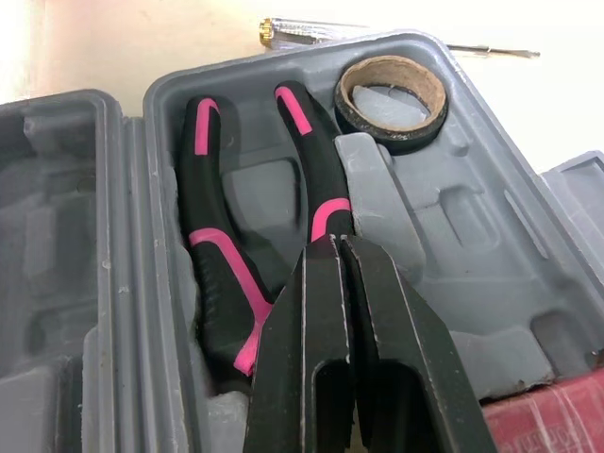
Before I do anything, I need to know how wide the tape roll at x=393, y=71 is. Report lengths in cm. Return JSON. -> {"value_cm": 4.0}
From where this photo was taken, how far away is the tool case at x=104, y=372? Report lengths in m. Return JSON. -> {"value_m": 0.083}
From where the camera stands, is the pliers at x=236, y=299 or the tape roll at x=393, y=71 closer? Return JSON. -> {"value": "pliers"}
